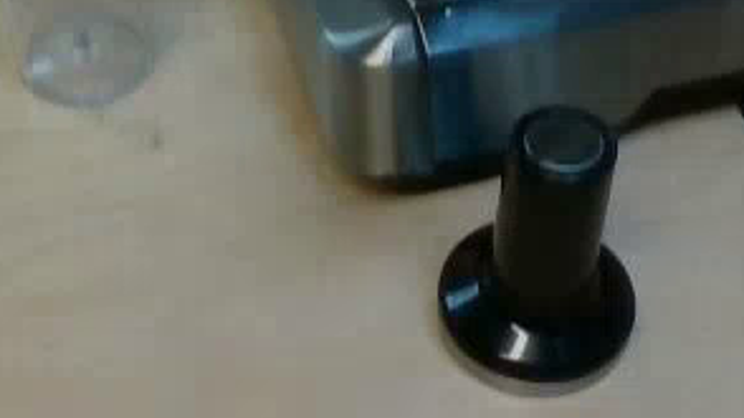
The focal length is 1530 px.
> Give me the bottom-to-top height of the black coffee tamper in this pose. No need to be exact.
It's 7 centimetres tall.
